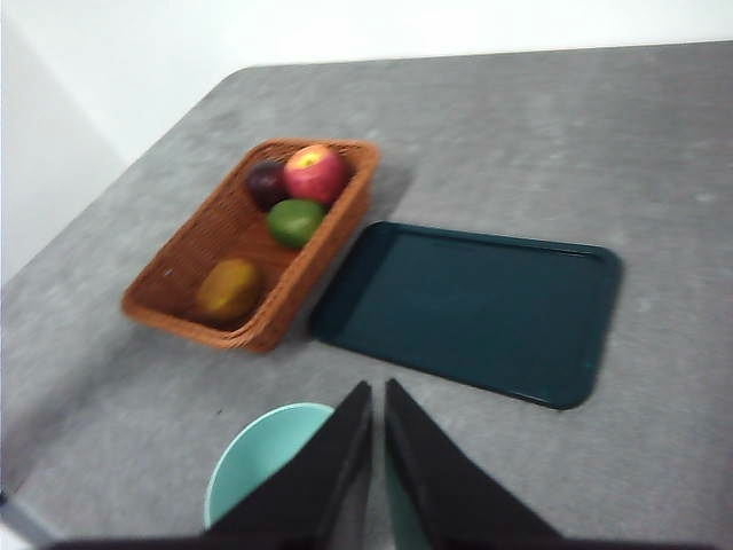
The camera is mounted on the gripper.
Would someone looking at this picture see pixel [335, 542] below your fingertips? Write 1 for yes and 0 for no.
1.

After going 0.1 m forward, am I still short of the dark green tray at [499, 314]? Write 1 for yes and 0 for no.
1

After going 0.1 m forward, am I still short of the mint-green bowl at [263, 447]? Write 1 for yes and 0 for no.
1

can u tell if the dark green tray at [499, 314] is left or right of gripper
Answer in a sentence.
The dark green tray at [499, 314] lies to the gripper's right.

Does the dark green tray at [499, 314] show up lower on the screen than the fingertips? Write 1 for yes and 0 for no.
0.

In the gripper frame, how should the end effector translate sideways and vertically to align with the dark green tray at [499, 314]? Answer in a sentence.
To line the gripper up with the dark green tray at [499, 314] in its own frame, it should move 0.109 m to the right and 0.127 m down.

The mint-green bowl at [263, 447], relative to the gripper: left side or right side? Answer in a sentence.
Relative to my fingers, the mint-green bowl at [263, 447] is on my left.

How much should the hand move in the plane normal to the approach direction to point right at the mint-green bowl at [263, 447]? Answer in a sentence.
The in-plane displacement from the gripper axis to the mint-green bowl at [263, 447] amounts to 0.087 m to the left and 0.199 m down.

